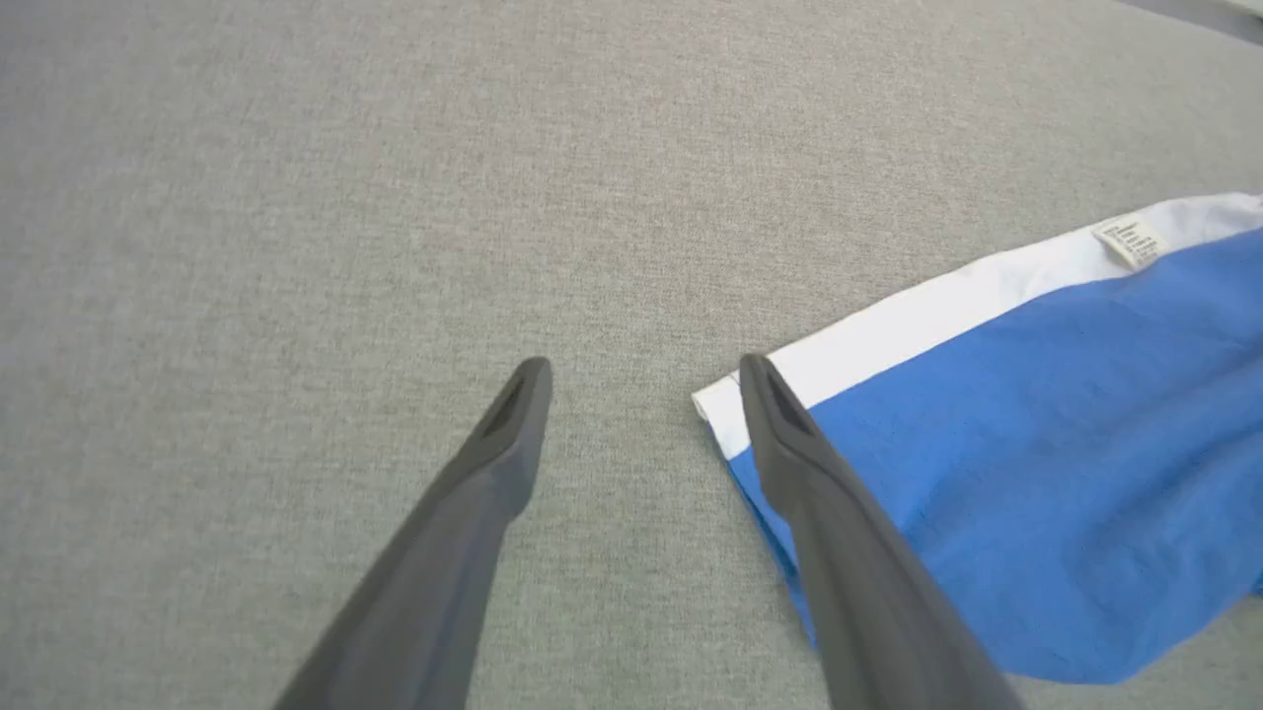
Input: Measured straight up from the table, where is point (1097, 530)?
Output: 0.015 m
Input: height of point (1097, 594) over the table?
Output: 0.018 m
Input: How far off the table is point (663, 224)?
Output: 0.000 m
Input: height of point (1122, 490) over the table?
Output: 0.018 m
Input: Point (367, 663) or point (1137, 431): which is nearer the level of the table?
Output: point (1137, 431)
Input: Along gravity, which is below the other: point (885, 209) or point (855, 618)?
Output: point (885, 209)
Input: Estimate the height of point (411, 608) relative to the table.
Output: 0.096 m
